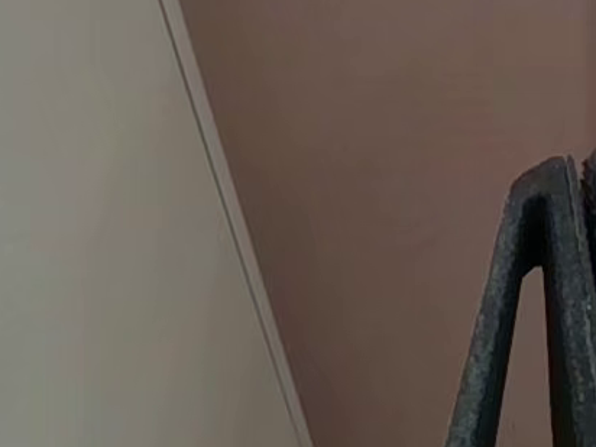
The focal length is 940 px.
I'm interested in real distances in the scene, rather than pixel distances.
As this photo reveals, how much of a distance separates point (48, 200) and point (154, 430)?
0.124 m

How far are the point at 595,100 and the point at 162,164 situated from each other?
11.51 inches

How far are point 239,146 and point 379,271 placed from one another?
14.0 centimetres

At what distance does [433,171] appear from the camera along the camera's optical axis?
25.89 inches

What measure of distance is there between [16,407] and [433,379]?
490mm

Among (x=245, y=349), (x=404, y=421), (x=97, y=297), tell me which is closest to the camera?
(x=97, y=297)

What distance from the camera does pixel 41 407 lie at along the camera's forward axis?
0.346m

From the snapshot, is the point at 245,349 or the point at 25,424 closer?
the point at 25,424

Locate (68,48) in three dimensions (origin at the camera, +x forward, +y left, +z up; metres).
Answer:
(0.388, 0.085, 0.067)

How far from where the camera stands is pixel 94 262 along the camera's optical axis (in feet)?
1.289

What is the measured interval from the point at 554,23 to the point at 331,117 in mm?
164

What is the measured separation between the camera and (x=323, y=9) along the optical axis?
0.606m

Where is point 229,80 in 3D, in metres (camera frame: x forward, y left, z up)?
(0.651, 0.042, 0.095)

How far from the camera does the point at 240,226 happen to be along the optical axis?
0.575 metres

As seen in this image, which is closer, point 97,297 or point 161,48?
point 97,297

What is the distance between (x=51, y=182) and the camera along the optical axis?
1.203 feet

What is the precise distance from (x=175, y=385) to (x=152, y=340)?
0.033 metres

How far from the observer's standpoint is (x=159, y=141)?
1.535 ft

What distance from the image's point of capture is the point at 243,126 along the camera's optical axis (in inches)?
26.36

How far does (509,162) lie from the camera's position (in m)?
0.643

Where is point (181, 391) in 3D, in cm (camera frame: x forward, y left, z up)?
(47.1, 5.3, -8.0)

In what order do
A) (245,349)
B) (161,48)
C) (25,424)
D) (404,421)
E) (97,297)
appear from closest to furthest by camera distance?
(25,424) < (97,297) < (161,48) < (245,349) < (404,421)
